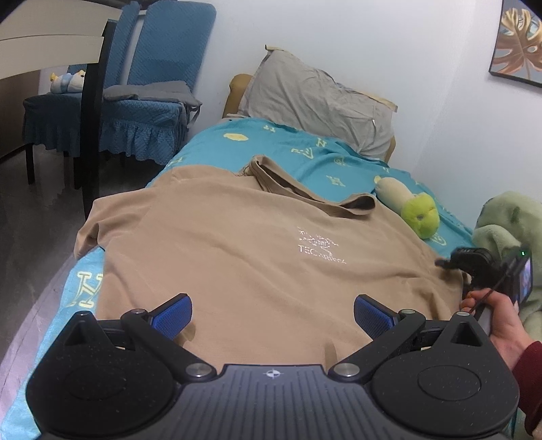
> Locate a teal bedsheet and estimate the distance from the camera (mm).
column 305, row 149, 716 millimeters
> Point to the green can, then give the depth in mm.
no green can in this image
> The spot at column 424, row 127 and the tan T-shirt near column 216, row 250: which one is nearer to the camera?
tan T-shirt near column 216, row 250
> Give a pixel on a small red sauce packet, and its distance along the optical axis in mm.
no small red sauce packet in view
